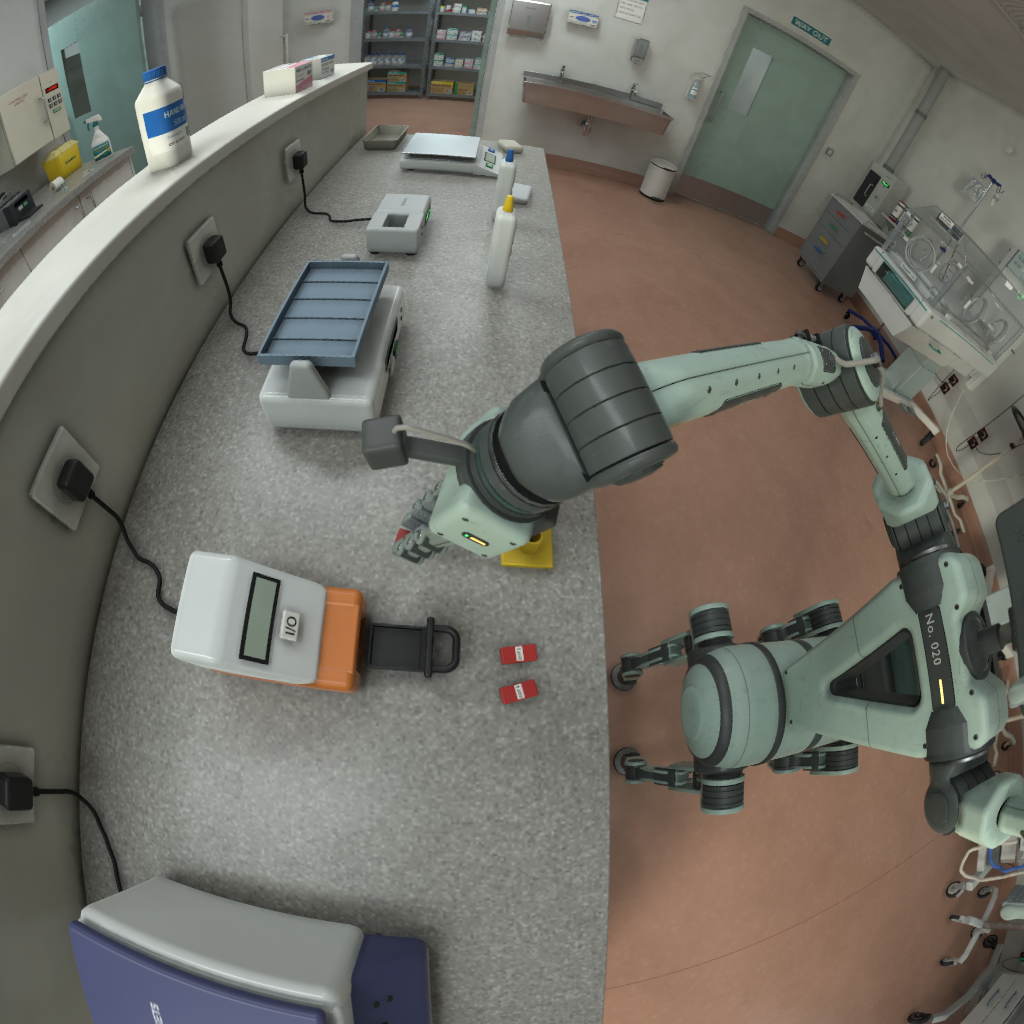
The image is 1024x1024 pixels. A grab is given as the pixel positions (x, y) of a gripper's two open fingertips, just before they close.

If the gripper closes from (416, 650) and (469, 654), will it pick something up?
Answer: Yes

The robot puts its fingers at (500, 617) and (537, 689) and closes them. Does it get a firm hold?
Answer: No

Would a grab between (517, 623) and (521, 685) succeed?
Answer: No

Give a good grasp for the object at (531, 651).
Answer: [[515, 634], [521, 673]]

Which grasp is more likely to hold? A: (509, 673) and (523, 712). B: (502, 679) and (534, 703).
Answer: A

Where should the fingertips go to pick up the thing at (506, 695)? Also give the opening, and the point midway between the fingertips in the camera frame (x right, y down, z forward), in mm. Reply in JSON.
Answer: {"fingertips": [[513, 673], [524, 711]], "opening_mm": 42, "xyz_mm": [7, 185, 437]}

